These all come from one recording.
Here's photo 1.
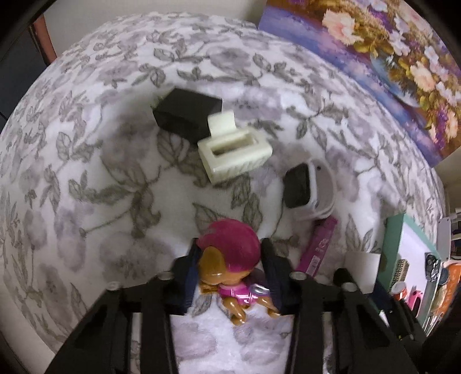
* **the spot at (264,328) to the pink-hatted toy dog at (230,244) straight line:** 10.3 cm
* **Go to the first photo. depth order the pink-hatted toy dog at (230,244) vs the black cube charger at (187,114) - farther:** the black cube charger
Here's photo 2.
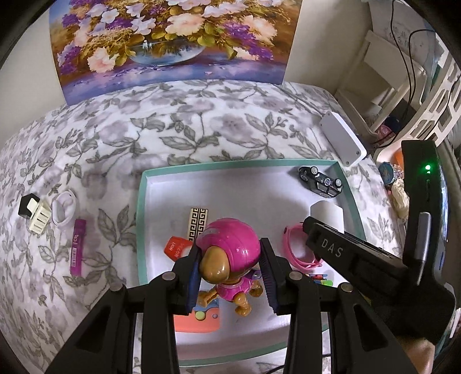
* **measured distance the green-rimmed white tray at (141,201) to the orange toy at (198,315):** 14.2 cm
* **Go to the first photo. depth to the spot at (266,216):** 14.9 cm
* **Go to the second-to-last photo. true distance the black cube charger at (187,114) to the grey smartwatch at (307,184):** 11.2 cm
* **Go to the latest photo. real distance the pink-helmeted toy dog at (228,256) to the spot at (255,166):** 16.4 cm
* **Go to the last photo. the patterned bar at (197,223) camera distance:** 19.4 cm
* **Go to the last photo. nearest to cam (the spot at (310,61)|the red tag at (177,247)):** the red tag at (177,247)
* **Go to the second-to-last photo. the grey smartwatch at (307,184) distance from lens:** 12.9 cm
